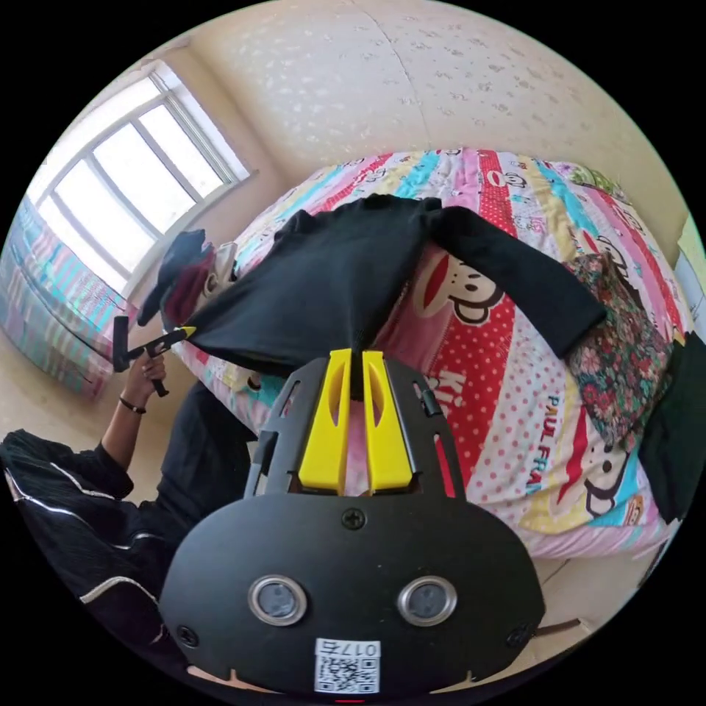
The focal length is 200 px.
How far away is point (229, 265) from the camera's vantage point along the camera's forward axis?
72.0 centimetres

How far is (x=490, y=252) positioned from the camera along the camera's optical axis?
361 millimetres

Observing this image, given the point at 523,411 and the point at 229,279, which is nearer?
the point at 523,411

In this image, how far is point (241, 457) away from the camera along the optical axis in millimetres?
550

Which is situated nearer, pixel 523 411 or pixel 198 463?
pixel 523 411

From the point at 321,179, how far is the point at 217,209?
3.079 ft

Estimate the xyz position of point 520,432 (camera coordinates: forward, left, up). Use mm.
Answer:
(229, -241, -103)

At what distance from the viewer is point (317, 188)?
1086 millimetres

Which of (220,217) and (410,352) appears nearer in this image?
(410,352)

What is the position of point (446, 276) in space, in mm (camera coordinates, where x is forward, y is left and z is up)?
(412, -208, 189)

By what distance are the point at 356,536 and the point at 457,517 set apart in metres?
0.03

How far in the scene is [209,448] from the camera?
19.07 inches

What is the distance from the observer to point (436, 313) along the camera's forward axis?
37.7 centimetres

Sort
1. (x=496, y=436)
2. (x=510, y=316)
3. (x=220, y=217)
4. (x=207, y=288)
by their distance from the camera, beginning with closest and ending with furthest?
(x=496, y=436) → (x=510, y=316) → (x=207, y=288) → (x=220, y=217)

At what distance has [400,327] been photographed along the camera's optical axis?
1.275 ft

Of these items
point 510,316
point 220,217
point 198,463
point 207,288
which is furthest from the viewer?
point 220,217

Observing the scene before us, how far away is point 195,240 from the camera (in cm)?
60.0

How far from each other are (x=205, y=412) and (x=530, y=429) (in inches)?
31.26

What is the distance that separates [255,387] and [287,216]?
1.03 m

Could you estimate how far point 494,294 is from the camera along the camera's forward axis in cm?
34.6

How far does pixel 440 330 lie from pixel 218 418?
656 mm

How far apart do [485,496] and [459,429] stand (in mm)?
104

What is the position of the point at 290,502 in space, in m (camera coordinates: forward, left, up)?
(0.047, 0.017, -0.039)
